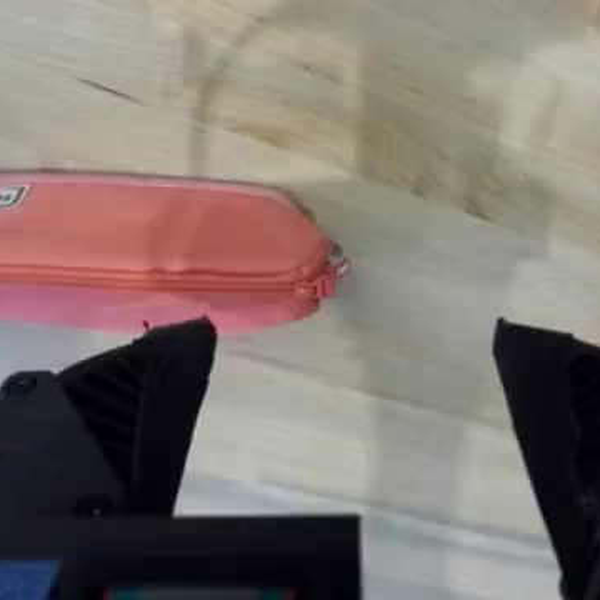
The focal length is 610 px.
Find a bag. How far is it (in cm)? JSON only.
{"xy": [127, 252], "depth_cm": 28.7}
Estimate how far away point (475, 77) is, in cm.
35.2
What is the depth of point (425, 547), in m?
0.467
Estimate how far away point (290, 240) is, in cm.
31.3
